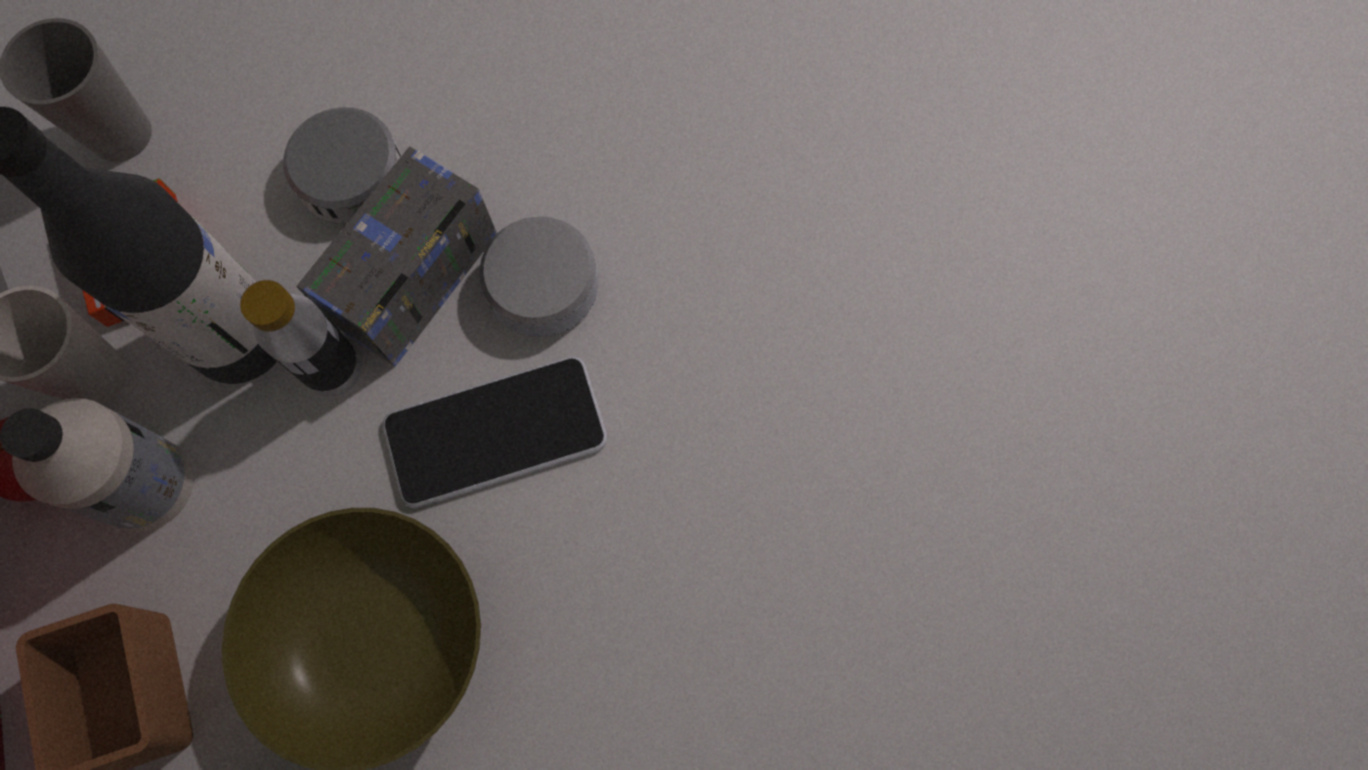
> If you measured straight from the phone near (493, 432) to the bowl near (351, 639) with a ruler, what would you get?
~17.2cm
> Tell me how far it is between the bottle near (301, 338) and the can near (539, 277).
~17.4cm
> How far away does the bowl near (351, 639) sit from the point where this was shot?
~77.4cm
